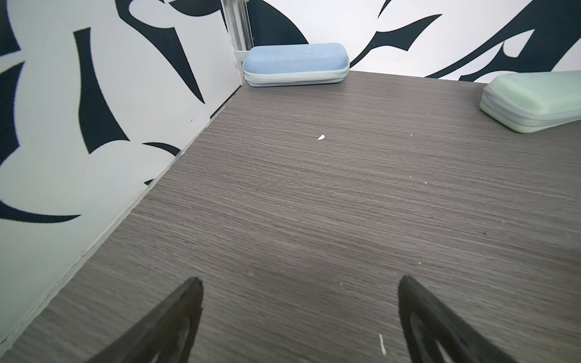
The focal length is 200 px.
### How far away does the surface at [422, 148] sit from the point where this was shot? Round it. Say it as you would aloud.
twenty-four centimetres

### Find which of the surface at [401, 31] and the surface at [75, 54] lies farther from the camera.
the surface at [401, 31]

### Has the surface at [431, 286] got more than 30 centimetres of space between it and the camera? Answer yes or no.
no

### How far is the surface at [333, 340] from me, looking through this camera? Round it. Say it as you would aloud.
thirteen centimetres

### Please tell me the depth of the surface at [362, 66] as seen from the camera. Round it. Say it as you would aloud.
forty-two centimetres

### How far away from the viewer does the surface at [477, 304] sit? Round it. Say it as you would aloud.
fourteen centimetres

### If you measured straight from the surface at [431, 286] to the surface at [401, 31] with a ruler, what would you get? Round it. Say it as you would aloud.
forty-one centimetres

